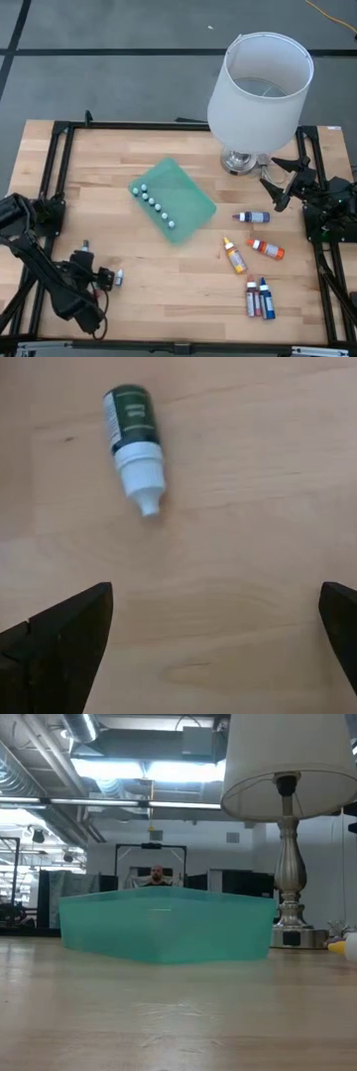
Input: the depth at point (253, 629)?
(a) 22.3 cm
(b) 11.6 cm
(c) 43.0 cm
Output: (b) 11.6 cm
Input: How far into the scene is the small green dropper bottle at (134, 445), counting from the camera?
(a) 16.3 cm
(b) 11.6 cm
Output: (b) 11.6 cm
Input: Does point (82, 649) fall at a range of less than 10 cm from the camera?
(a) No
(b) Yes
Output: (b) Yes
